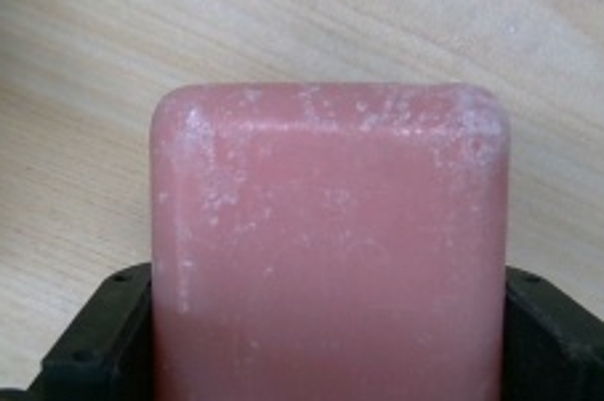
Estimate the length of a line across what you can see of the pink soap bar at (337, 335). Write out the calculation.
Real size ≈ 4.9 cm
Edges: (155, 335), (498, 335)
Apparent size = 498 - 155 = 343 px
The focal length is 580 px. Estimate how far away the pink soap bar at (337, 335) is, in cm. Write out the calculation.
Depth = focal length * real size / apparent size = 580 * 4.9 / 343 = 8.3 cm
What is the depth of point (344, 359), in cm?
8.1
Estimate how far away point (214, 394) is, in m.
0.082
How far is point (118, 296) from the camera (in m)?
0.088
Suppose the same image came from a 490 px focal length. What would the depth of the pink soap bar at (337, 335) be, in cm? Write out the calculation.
Depth = focal length * real size / apparent size = 490 * 4.9 / 343 = 7.0 cm
